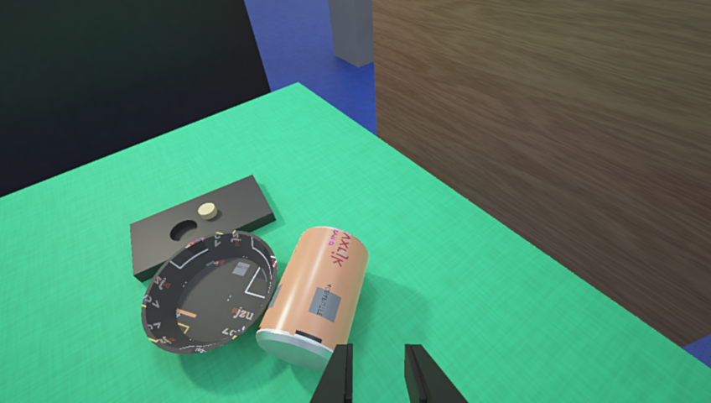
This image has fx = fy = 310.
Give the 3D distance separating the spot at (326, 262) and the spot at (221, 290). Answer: approximately 14.1 centimetres
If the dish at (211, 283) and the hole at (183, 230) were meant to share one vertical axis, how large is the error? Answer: approximately 11.0 centimetres
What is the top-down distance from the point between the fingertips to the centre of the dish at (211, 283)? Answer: approximately 19.5 centimetres
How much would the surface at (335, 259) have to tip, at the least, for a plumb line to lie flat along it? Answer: approximately 65°
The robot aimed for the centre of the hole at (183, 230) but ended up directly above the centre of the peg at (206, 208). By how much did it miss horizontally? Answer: approximately 3.5 centimetres
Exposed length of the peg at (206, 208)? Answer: approximately 0.9 centimetres
